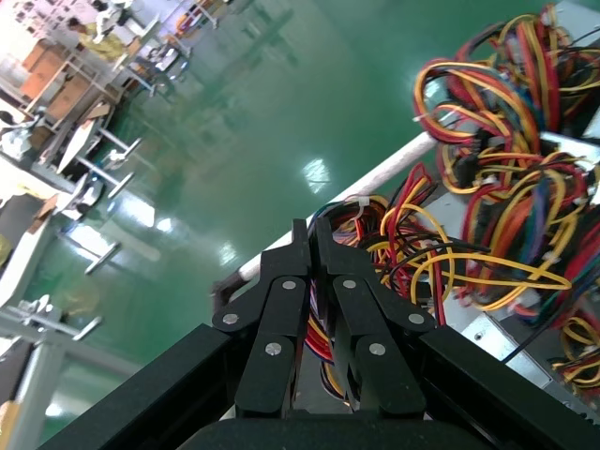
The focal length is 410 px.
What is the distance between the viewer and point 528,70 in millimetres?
364

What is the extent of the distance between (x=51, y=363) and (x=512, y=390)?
82.1cm

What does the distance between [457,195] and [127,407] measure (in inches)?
13.94

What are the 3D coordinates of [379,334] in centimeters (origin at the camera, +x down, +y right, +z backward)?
(2.7, 1.9, -10.0)

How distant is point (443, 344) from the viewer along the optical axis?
3.90 inches

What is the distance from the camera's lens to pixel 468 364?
0.302ft

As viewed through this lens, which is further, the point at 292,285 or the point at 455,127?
the point at 455,127

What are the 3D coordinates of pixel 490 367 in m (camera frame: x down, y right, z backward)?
(0.032, 0.042, -0.091)

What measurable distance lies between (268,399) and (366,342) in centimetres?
2.9

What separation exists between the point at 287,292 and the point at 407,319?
34mm

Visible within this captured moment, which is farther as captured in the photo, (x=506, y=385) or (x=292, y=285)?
(x=292, y=285)

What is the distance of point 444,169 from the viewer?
16.11 inches

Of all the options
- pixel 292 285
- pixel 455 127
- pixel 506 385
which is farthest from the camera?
pixel 455 127

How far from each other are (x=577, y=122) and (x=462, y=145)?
10.7 cm

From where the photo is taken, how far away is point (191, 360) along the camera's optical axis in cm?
9.1

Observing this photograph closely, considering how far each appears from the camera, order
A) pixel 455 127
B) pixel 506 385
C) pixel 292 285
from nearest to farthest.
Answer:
pixel 506 385 < pixel 292 285 < pixel 455 127

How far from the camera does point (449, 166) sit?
40.3 cm

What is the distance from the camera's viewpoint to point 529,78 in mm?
364

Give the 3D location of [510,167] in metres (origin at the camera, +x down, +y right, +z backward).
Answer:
(-0.043, 0.156, -0.307)

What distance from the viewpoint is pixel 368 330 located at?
10.2cm

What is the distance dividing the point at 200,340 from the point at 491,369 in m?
0.067

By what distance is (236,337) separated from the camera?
0.336 feet
